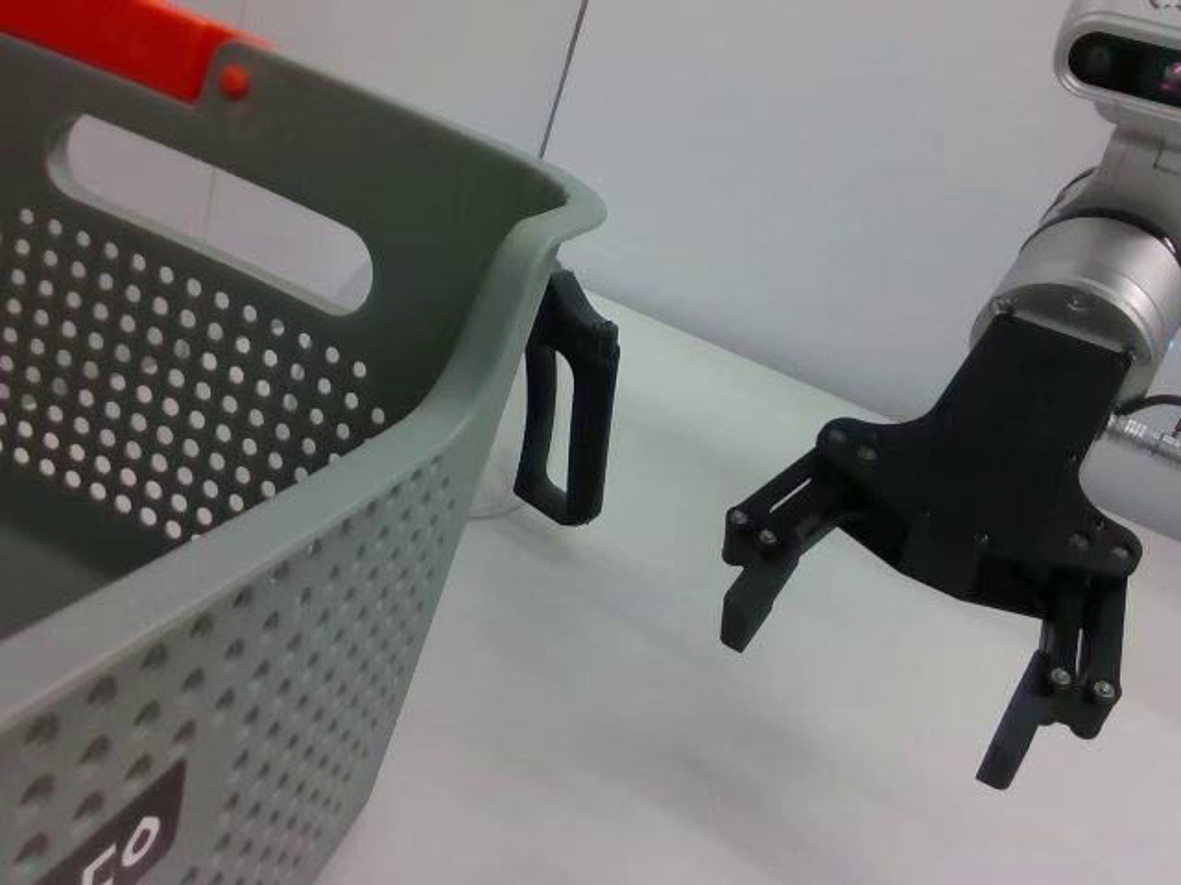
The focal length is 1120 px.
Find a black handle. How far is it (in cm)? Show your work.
Location: (567, 327)
Edge pixels: (554, 520), (580, 287)
Size in pixels = sqrt((580 - 554)^2 + (520 - 287)^2) = 234 px
Real size ≈ 10.2 cm
Depth = focal length * real size / size in pixels = 1120 * 10.2 / 234 = 48.8 cm
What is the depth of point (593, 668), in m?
0.442
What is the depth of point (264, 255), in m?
0.623
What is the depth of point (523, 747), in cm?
38.8
